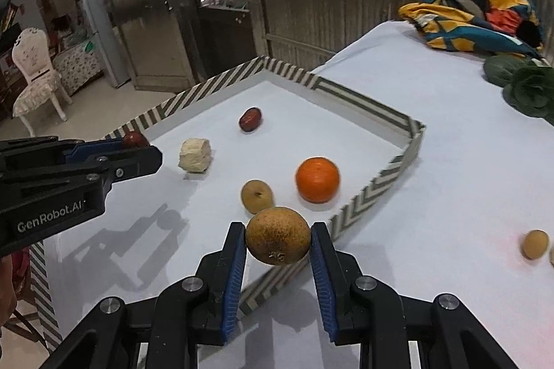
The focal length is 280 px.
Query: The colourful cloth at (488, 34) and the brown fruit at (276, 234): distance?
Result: About 49.8 cm, straight-line.
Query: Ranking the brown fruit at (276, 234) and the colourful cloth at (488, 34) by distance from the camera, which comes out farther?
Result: That would be the colourful cloth.
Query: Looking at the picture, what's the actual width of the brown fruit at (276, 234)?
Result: It measures about 2.7 cm.
